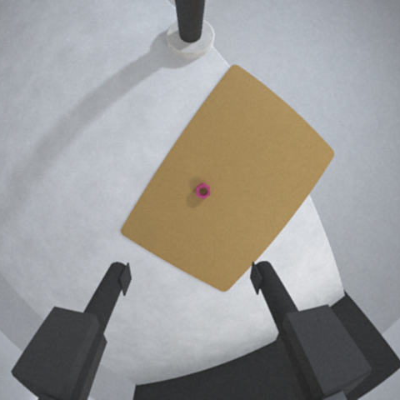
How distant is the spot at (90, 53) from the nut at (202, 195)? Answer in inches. approx. 15.1in
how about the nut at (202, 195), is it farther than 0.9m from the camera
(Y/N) N
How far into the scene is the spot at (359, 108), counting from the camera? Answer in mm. approx. 1213mm
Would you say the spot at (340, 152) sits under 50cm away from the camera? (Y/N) N
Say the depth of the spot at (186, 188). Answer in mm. approx. 393mm
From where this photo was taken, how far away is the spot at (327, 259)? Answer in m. approx. 0.462m
